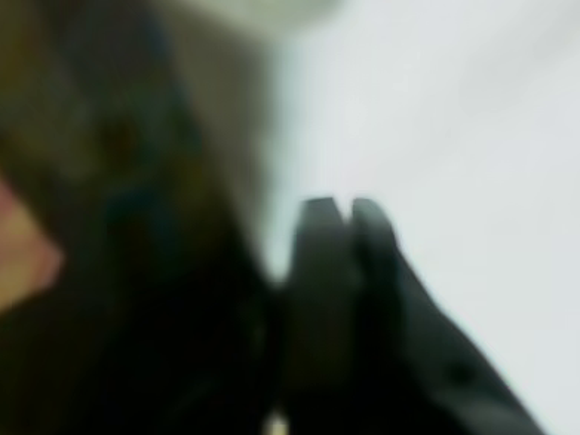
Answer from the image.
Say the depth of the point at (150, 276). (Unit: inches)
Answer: The point at (150, 276) sits about 4.2 inches away.
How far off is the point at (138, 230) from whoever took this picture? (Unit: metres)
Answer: About 0.105 metres from the camera.
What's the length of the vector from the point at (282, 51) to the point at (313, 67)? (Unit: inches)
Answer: About 0.2 inches apart.
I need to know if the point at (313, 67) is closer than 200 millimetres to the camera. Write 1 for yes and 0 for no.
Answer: 1
